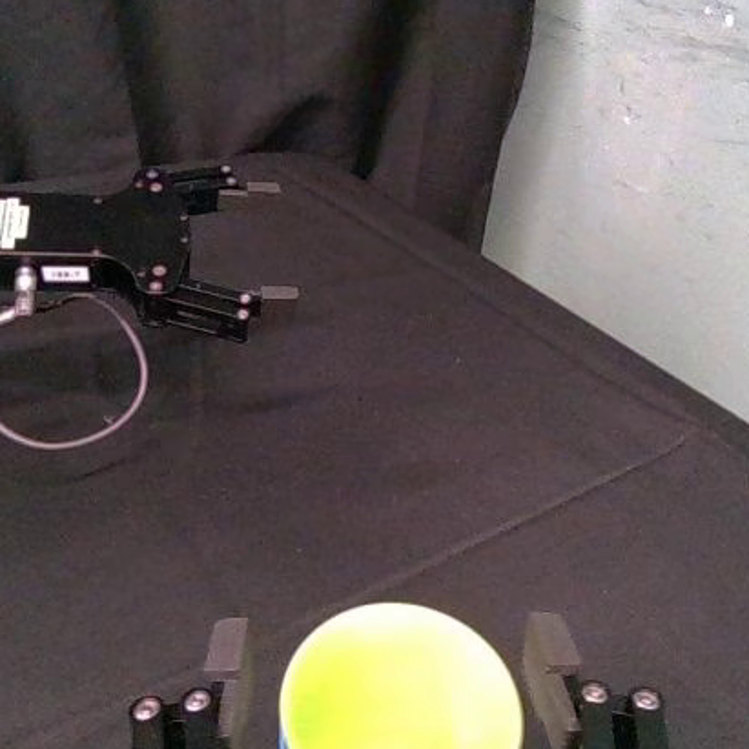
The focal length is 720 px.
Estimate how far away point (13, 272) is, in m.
0.337
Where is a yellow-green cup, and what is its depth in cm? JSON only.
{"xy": [398, 698], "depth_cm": 21.9}
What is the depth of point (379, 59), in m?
0.792
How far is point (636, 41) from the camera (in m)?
0.754
